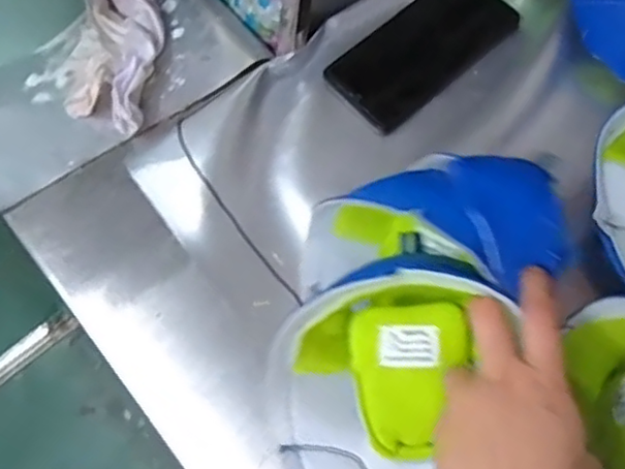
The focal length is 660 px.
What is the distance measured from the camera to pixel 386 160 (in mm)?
535

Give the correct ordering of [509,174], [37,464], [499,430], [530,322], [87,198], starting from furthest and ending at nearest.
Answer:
[87,198], [37,464], [509,174], [530,322], [499,430]

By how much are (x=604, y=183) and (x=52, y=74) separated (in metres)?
0.482

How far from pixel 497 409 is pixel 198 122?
0.344m

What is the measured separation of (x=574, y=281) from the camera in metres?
0.460

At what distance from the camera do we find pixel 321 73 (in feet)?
1.821

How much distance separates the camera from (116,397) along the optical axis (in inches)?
19.97

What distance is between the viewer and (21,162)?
59.0cm

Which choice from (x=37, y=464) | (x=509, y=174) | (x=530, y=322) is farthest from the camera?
(x=37, y=464)

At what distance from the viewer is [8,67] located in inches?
25.00

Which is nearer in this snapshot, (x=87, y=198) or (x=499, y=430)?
(x=499, y=430)

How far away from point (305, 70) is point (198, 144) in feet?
0.359

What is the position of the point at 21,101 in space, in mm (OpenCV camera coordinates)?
(-248, -117, 617)

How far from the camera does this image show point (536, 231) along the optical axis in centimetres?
36.6

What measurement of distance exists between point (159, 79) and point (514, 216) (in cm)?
36.1

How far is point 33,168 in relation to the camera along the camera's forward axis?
585 millimetres

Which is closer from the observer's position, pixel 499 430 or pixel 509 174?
pixel 499 430

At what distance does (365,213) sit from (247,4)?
29.6 centimetres

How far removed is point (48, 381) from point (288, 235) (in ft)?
0.666

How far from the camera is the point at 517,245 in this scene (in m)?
0.361

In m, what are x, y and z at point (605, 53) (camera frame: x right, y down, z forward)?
(0.232, -0.144, 0.485)

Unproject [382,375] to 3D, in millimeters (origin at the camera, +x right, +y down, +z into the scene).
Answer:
(43, 83, 392)

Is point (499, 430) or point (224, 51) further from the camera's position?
point (224, 51)
